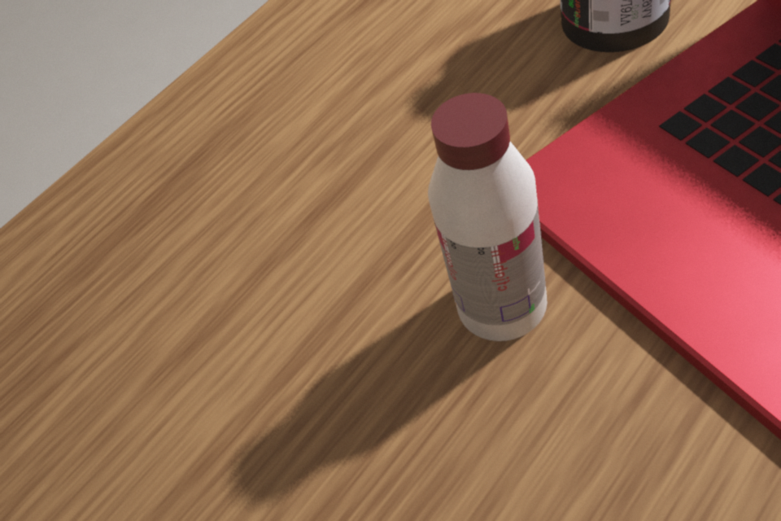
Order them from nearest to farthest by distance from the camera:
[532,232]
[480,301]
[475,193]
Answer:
[475,193] < [532,232] < [480,301]

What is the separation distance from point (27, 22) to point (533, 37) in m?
2.05

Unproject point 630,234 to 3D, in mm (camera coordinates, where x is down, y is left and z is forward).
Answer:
(-13, -122, 410)

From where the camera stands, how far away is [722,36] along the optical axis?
48.1 centimetres

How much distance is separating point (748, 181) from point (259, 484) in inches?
11.35

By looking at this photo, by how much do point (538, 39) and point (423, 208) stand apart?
0.16m

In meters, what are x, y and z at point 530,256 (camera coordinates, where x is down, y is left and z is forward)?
(-0.002, -0.063, 0.359)

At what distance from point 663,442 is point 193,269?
0.905 ft

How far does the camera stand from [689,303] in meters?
0.38

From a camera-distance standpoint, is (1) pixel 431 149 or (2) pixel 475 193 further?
(1) pixel 431 149

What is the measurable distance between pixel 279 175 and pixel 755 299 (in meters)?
0.28

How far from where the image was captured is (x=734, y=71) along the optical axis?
18.19 inches

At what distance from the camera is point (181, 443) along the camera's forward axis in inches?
15.96

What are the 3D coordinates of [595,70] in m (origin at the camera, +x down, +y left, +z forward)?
(-0.119, -0.129, 0.503)

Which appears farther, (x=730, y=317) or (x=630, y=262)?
(x=630, y=262)

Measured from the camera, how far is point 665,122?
448mm

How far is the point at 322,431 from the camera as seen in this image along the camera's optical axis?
1.289 feet

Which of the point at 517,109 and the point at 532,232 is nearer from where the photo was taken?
the point at 532,232

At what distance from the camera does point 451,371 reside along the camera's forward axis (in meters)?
0.40

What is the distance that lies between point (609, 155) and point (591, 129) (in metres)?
0.02

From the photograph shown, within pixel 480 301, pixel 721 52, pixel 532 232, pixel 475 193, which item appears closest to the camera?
pixel 475 193

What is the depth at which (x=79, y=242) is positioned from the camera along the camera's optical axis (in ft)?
1.67

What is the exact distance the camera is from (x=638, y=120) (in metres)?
0.46
